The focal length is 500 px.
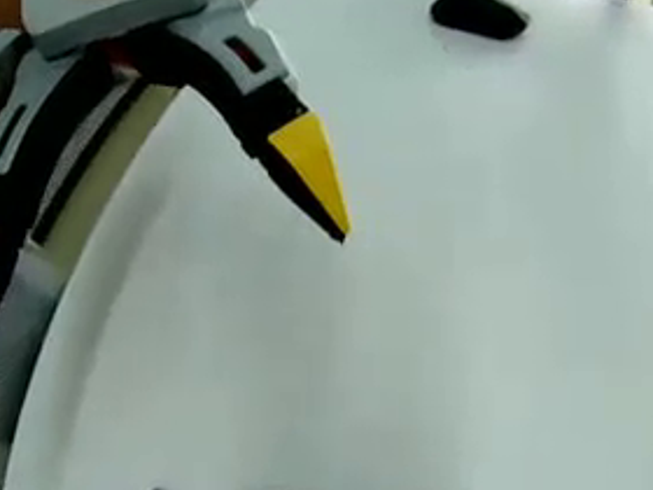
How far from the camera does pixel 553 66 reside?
1.326 feet

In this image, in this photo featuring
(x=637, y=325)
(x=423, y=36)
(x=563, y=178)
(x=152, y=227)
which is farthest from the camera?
(x=423, y=36)

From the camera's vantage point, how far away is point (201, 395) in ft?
0.799

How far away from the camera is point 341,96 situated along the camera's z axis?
1.294ft

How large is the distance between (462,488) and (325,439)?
0.222ft

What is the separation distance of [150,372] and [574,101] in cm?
36.7

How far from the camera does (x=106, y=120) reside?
1.827m

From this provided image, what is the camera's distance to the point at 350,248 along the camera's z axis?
28.8cm

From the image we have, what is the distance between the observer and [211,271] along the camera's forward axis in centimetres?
29.5

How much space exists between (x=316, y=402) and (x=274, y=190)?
0.154 meters

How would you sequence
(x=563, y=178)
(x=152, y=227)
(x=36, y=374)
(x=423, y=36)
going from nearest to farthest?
(x=36, y=374), (x=563, y=178), (x=152, y=227), (x=423, y=36)

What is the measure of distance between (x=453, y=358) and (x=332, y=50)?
335 mm

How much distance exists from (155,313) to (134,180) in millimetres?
137

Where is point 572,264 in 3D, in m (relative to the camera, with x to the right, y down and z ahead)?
(0.139, 0.006, 0.260)

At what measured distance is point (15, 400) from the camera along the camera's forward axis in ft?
0.918

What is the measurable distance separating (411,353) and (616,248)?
5.70 inches

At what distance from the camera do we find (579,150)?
0.324 metres

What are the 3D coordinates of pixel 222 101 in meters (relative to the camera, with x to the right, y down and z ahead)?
(-0.043, -0.060, 0.195)

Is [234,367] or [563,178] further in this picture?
[563,178]

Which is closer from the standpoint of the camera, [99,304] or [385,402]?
[385,402]

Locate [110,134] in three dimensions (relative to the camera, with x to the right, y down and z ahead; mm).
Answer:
(-863, -485, 1830)

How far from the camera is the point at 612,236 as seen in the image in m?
0.270

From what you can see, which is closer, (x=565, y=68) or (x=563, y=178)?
(x=563, y=178)
